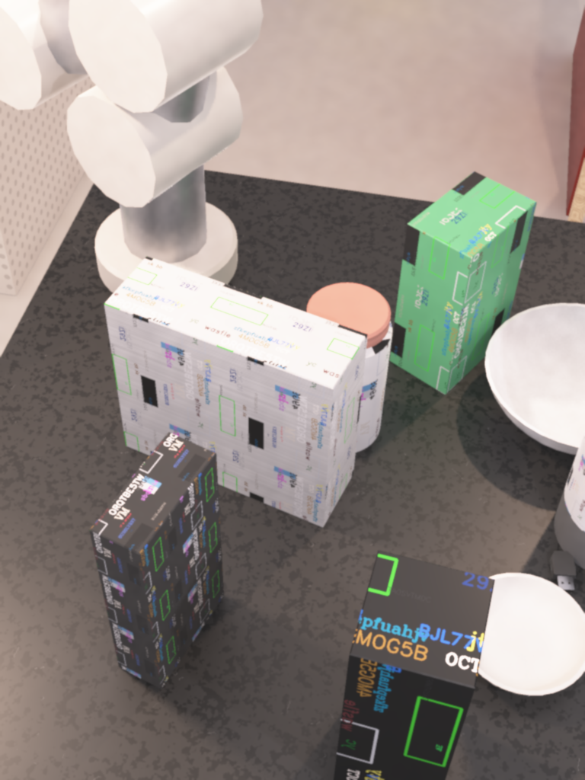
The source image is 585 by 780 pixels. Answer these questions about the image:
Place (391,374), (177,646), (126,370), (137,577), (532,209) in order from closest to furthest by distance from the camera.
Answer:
(137,577), (177,646), (126,370), (532,209), (391,374)

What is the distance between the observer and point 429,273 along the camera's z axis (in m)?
0.871

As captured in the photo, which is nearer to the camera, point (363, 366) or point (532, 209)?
point (363, 366)

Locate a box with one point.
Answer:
(411, 670)

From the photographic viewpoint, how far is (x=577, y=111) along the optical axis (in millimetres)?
2490

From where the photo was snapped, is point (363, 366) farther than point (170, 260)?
No

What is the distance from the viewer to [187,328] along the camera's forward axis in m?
0.762

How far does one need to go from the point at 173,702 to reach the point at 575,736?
28.3 cm

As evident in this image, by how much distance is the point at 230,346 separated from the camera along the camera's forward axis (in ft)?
2.464

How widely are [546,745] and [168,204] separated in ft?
1.812

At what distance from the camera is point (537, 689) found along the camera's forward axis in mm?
747

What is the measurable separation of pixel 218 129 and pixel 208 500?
38.0cm

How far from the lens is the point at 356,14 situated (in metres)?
2.948

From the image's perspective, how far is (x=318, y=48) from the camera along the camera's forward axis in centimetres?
282.6

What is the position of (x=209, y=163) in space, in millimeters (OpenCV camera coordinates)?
(-194, -531, 2477)

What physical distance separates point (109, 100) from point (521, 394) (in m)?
0.437

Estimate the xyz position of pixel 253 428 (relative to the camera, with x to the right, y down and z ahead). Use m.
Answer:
(-0.030, 0.029, 0.801)

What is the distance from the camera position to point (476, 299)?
88.6 centimetres
